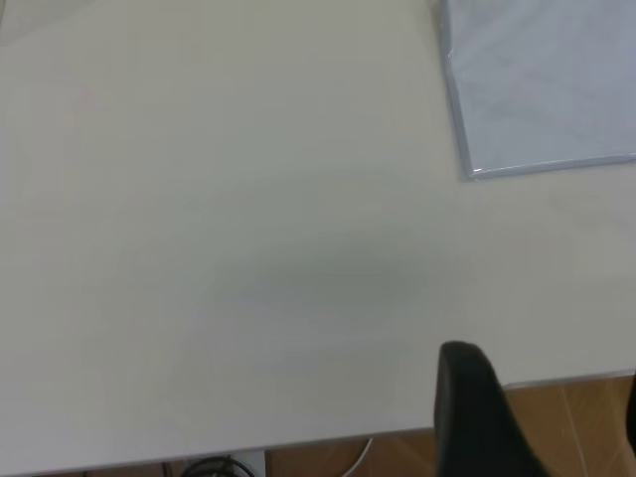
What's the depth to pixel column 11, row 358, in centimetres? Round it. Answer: ~47 centimetres
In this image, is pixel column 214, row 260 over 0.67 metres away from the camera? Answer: no
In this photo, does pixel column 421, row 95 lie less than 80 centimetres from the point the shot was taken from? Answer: yes
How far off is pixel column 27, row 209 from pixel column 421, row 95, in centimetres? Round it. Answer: ~36 centimetres
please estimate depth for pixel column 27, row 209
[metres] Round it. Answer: ~0.53 metres
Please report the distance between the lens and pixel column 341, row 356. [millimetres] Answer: ~457 millimetres
